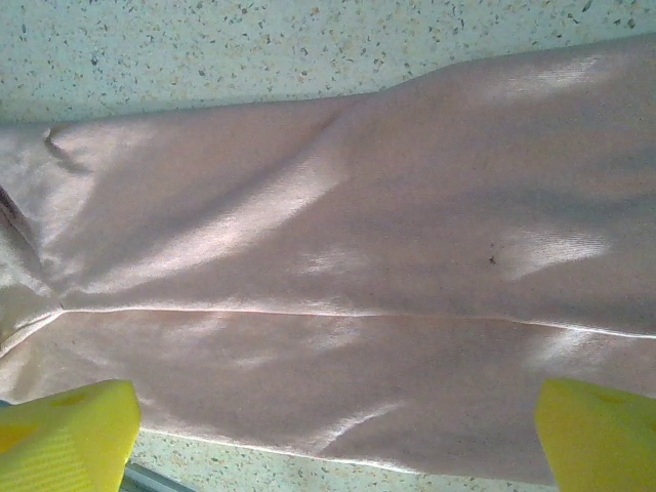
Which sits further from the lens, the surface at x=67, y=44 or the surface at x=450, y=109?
the surface at x=67, y=44

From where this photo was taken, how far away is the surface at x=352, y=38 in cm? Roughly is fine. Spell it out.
nineteen centimetres

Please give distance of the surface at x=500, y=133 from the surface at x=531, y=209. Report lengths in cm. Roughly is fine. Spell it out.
four centimetres

